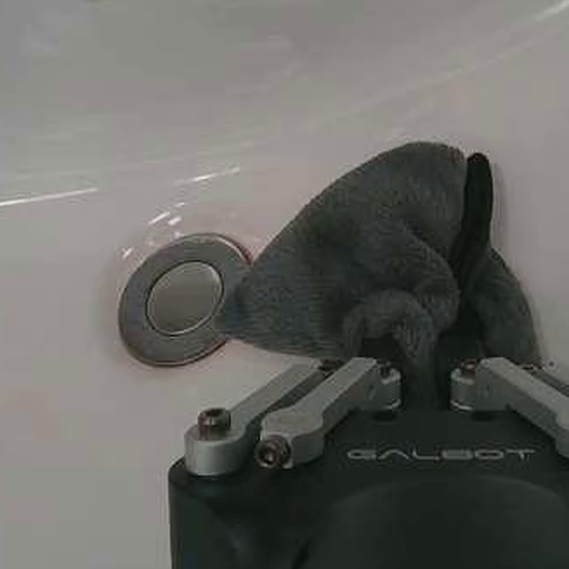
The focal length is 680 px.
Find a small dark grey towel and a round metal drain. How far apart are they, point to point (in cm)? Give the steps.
Small dark grey towel: at (385, 259), depth: about 20.8 cm
Round metal drain: at (174, 294), depth: about 27.9 cm
Gap across the image: about 8.9 cm
Depth gap = 27.9 - 20.8 = 7.1 cm
Total distance = sqrt(gap across the image^2 + depth gap^2) = sqrt(8.9^2 + 7.1^2) = 11.4 cm
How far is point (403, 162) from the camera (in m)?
0.224
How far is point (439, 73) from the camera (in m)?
0.274
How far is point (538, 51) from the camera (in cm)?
26.2
